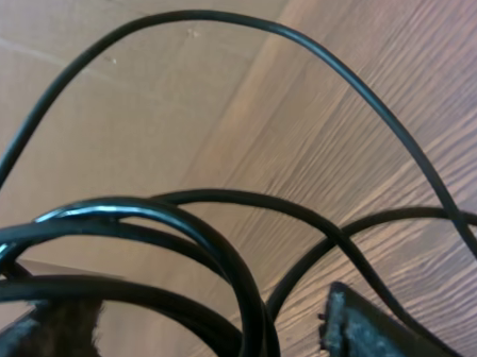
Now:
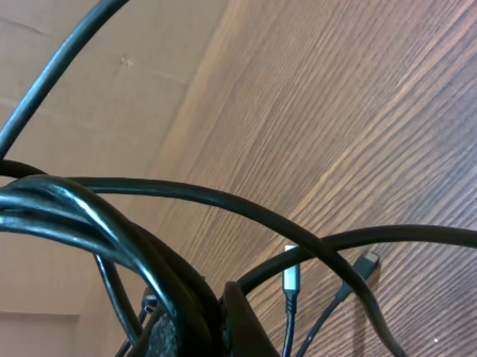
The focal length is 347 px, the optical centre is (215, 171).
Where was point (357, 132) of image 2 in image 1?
[452, 120]
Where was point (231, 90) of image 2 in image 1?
[302, 68]
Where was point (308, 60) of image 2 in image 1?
[397, 38]
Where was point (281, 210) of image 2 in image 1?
[350, 198]
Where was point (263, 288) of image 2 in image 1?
[324, 274]
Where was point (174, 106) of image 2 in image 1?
[235, 82]
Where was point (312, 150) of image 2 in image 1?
[394, 136]
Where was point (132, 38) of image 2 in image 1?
[201, 9]
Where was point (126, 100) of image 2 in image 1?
[188, 72]
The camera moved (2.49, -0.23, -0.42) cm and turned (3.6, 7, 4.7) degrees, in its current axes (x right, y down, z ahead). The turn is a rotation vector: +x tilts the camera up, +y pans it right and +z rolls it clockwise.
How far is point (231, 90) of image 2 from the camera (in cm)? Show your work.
In image 1: (302, 68)
Lens distortion: small
Corrected for the turn = (302, 68) rotated by (-3.6, -7, -4.7) degrees = (250, 88)
Shift in x = 250 − 231 = 19 px
Pixels from centre = 250 − 215 = 35 px
Depth = (focal length × move right − pixels from centre × move ahead) ÷ shift = (347 × 2.49 − 35 × (-0.42)) ÷ 19 = (864.03 − (-14.7)) ÷ 19 = 878.73 ÷ 19 = 46.2 cm
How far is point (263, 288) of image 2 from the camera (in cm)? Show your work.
In image 1: (324, 274)
Lens distortion: small
Corrected for the turn = (324, 274) rotated by (-3.6, -7, -4.7) degrees = (289, 287)
Shift in x = 289 − 263 = 26 px
Pixels from centre = 289 − 215 = 74 px
Depth = (focal length × move right − pixels from centre × move ahead) ÷ shift = (347 × 2.49 − 74 × (-0.42)) ÷ 26 = (864.03 − (-31.08)) ÷ 26 = 895.11 ÷ 26 = 34.4 cm
